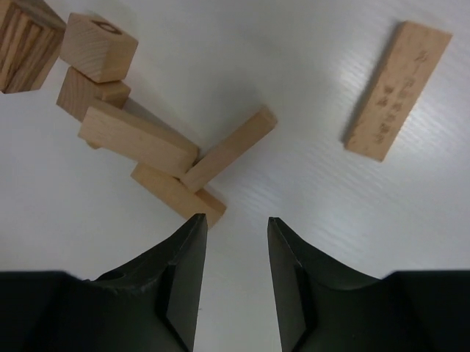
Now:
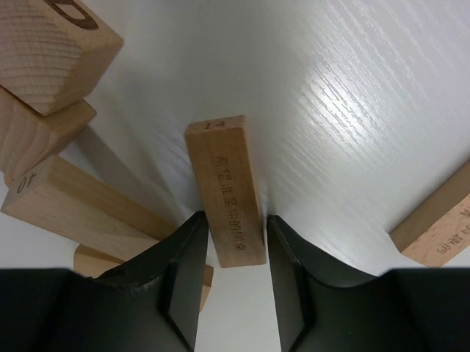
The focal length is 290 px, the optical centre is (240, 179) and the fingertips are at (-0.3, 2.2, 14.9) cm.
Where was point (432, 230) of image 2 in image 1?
[361, 123]
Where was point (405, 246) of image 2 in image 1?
[347, 141]
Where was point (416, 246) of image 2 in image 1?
[355, 139]
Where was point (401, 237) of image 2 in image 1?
[346, 138]
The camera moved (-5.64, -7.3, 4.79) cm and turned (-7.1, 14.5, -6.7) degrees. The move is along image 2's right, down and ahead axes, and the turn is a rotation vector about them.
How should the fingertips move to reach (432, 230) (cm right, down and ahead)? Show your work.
Match in image 1: (361, 123)
Lens distortion: small
With the camera's turn undone = (361, 123) rotated by (7.1, -14.5, 6.7) degrees = (291, 100)
Disparity in x = 291 − 432 = -141 px
Pixels from centre = 291 − 240 = 51 px
Depth = (focal length × move right − pixels from centre × move ahead) ÷ disparity = (290 × (-5.64) − 51 × 4.79) ÷ (-141) = (-1635.6 − 244.29) ÷ (-141) = -1879.89 ÷ (-141) = 13.3 cm
Right of the camera ≈ 9.0 cm
Down from the camera ≈ 2.4 cm
From the fingertips = (right, down, depth) − fingertips = (9.0, 2.4, 13.3) − (-0.3, 2.2, 14.9) = (9.3, 0.2, -1.6) cm
Between the fingers? no
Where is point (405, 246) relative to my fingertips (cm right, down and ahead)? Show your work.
Match in image 1: (347, 141)
Lens distortion: small
With the camera's turn undone = (347, 141) rotated by (7.1, -14.5, 6.7) degrees = (276, 115)
Disparity in y = 115 − 246 = -131 px
Pixels from centre = 115 − 179 = -64 px
Depth = (focal length × move down − pixels from centre × move ahead) ÷ disparity = (290 × (-7.3) − (-64) × 4.79) ÷ (-131) = (-2117 − (-306.56)) ÷ (-131) = -1810.44 ÷ (-131) = 13.8 cm
Right of the camera = (x − centre x) × depth ÷ focal length = (405 − 240) × 13.8 ÷ 290 = 7.9 cm
Down from the camera = (y − centre y) × depth ÷ focal length = (246 − 179) × 13.8 ÷ 290 = 3.2 cm
From the fingertips = (right, down, depth) − fingertips = (7.9, 3.2, 13.8) − (-0.3, 2.2, 14.9) = (8.2, 1.0, -1.1) cm
Between the fingers? no
